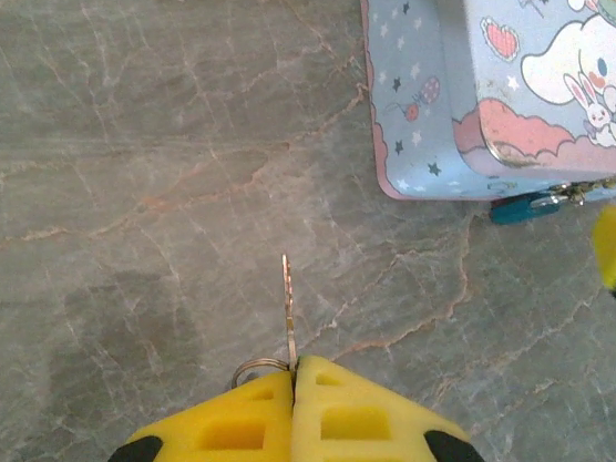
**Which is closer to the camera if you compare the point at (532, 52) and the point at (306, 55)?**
The point at (532, 52)

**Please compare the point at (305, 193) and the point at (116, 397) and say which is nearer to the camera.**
The point at (116, 397)

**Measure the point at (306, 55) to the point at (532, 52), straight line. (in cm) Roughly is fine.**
10 centimetres

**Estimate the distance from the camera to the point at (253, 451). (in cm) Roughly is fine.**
6 centimetres

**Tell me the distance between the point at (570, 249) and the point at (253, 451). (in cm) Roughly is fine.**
27 centimetres

